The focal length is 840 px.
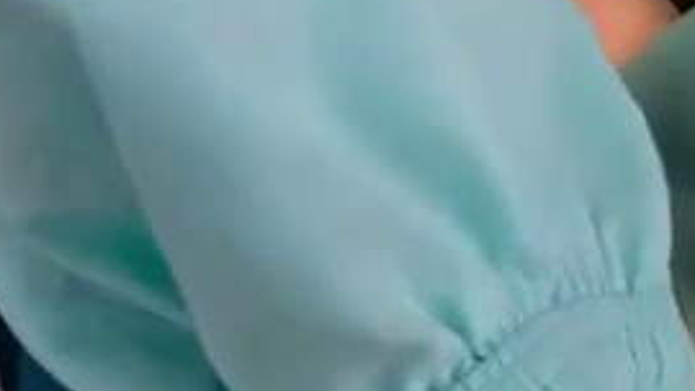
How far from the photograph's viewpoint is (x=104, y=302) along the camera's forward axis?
190 millimetres

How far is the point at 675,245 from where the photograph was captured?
42.7 centimetres

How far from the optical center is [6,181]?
0.181 m

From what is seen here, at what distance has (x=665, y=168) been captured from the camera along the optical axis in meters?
0.425

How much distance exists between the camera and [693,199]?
417 millimetres

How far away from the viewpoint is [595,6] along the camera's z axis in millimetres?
499

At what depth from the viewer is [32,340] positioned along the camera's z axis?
7.15 inches

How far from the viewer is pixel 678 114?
41.7cm

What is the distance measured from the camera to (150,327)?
0.193m
